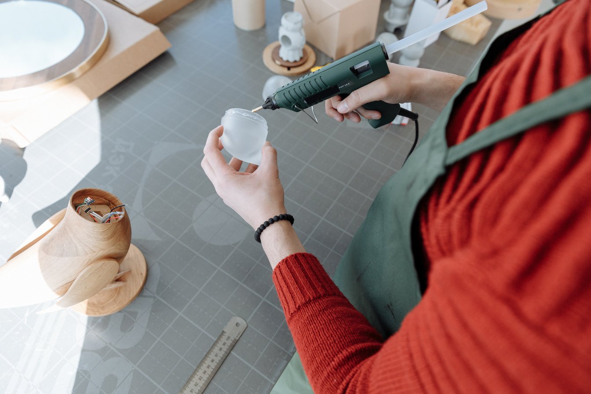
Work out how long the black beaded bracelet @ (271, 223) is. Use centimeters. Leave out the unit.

5.3

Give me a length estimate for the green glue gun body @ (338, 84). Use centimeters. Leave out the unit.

19.8

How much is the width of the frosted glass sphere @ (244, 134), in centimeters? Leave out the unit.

7.4

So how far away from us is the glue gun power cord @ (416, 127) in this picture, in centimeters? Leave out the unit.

84.1

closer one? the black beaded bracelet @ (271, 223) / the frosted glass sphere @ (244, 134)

black beaded bracelet

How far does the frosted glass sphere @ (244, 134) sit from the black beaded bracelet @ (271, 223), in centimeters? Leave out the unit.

17.6

